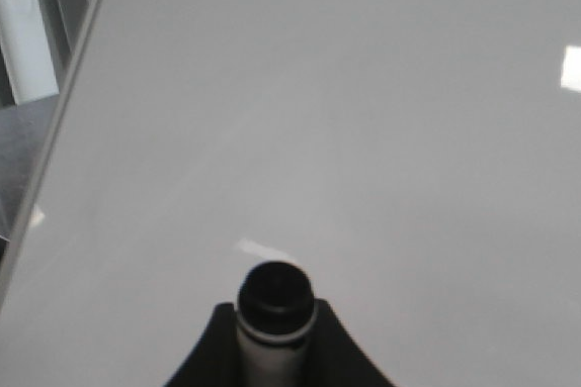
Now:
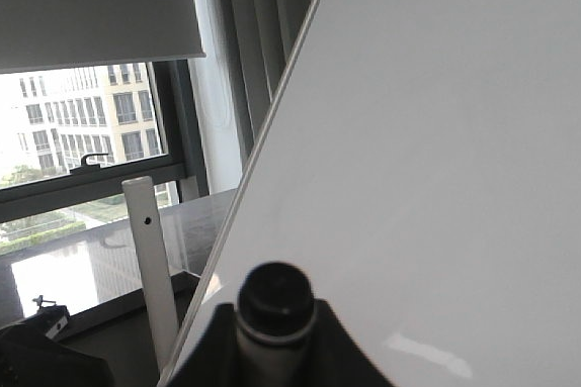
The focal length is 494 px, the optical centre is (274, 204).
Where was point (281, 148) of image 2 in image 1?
[92, 114]
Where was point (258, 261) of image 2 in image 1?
[69, 268]
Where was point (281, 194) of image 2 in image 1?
[96, 181]
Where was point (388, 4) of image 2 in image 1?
out of view
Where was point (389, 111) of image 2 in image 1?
[232, 93]
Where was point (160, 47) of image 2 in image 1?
out of view
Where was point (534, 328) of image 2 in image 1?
out of view
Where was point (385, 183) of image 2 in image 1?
[228, 191]
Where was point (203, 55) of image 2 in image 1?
out of view
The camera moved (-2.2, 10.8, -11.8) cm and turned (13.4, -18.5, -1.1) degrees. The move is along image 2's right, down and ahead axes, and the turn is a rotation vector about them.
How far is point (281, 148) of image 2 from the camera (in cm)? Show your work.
Same point in image 1: (92, 114)
Lens distortion: small
Without the rotation = (92, 114) rotated by (-13.4, 18.5, 1.1) degrees = (262, 232)
Shift in y = 232 - 148 = 84 px
Pixels from centre = 232 - 204 = 28 px
Depth = (focal length * move down - pixels from centre * move ahead) / shift = (494 * 10.8 - 28 * (-11.8)) / 84 = (5335.2 - (-330.4)) / 84 = 5665.6 / 84 = 67.4 cm
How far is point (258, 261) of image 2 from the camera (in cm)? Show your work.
Same point in image 1: (69, 268)
Lens distortion: small
Without the rotation = (69, 268) rotated by (-13.4, 18.5, 1.1) degrees = (231, 380)
Shift in y = 380 - 261 = 119 px
Pixels from centre = 380 - 204 = 176 px
Depth = (focal length * move down - pixels from centre * move ahead) / shift = (494 * 10.8 - 176 * (-11.8)) / 119 = (5335.2 - (-2076.8)) / 119 = 7412 / 119 = 62.3 cm
